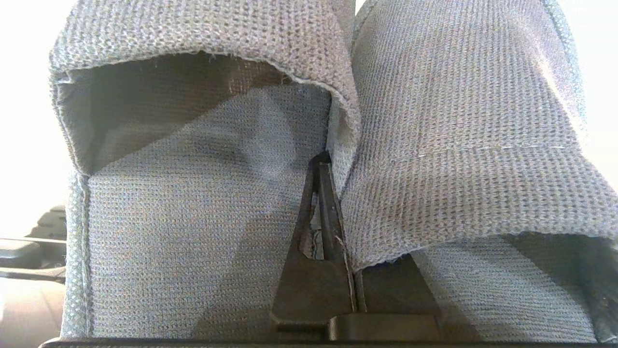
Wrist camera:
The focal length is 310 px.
Operator: What depth would a depth sensor at the camera report for the spot at pixel column 18, row 93?
Robot: 47.1cm.
Operator: Depth of the spot at pixel column 28, row 65 from the viewer?
Robot: 46.2cm.
Operator: The spot at pixel column 602, row 121 is how far from the spot at pixel column 18, row 93?
Robot: 89.6cm.
Operator: What is the Euclidean distance between the spot at pixel column 28, row 65 and the spot at pixel column 21, row 84?
Robot: 3.1cm.
Operator: Say the depth of the spot at pixel column 602, row 121.
Robot: 47.3cm.
Operator: How far back from the lens is the spot at pixel column 21, row 84?
Robot: 46.8cm.
